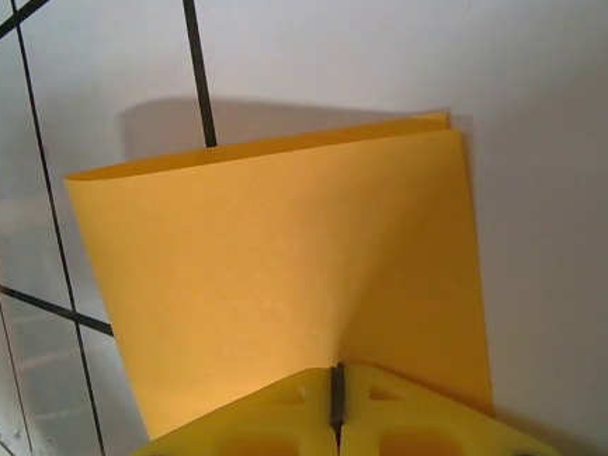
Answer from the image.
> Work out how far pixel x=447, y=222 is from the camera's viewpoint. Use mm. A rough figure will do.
About 72 millimeters from the camera.
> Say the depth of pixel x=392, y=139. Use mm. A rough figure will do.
Approximately 73 millimeters.
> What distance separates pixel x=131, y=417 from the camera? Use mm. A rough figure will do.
The depth is 175 millimeters.
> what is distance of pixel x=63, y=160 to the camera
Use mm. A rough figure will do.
The depth is 171 millimeters.
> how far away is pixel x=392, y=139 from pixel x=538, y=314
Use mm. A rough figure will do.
29 millimeters or so.
